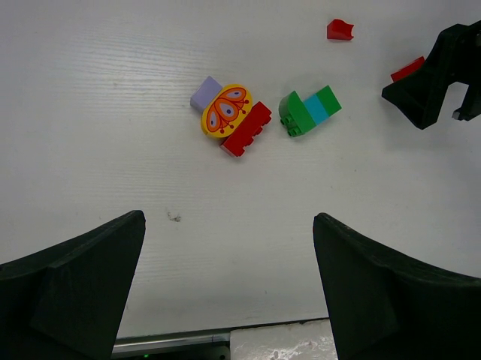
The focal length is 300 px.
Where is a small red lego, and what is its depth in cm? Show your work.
Pixel: (258, 118)
Edges: (228, 153), (266, 108)
Apparent size = sqrt((266 - 228)**2 + (153 - 108)**2) = 59 px
True size ~ 6.4 cm
Distance from the camera = focal length * true size / apparent size = 300 * 6.4 / 59 = 32.5 cm
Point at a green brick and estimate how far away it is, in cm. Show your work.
Pixel: (326, 95)
Edges: (322, 89), (335, 112)
Apparent size = sqrt((335 - 322)**2 + (112 - 89)**2) = 26 px
True size ~ 3.0 cm
Distance from the camera = focal length * true size / apparent size = 300 * 3.0 / 26 = 34.6 cm
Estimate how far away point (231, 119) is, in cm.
31.2
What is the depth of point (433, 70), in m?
0.281
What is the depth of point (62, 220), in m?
0.316
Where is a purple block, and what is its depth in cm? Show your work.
Pixel: (211, 88)
Edges: (194, 107), (216, 81)
Apparent size = sqrt((216 - 194)**2 + (107 - 81)**2) = 34 px
True size ~ 3.6 cm
Distance from the camera = focal length * true size / apparent size = 300 * 3.6 / 34 = 31.8 cm
